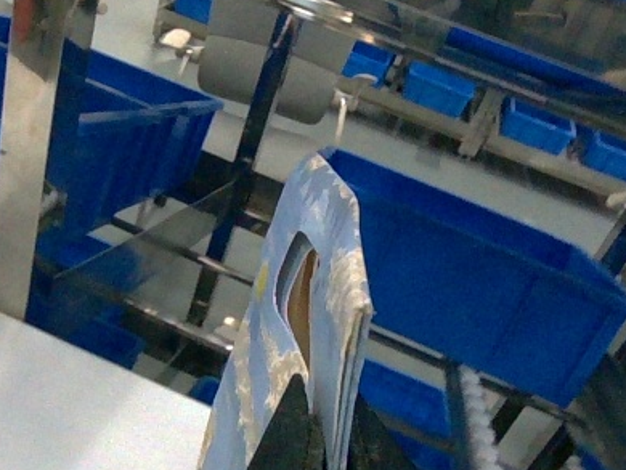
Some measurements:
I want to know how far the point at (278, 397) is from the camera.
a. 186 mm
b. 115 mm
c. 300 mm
b
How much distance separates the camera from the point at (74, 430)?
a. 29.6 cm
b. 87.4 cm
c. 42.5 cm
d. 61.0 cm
c
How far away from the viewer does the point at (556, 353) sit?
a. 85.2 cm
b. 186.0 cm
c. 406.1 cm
a
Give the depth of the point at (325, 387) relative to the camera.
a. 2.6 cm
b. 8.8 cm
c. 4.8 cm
b
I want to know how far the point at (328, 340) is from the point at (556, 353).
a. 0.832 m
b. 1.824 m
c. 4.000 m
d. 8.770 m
a
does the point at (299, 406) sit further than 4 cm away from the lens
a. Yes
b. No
a
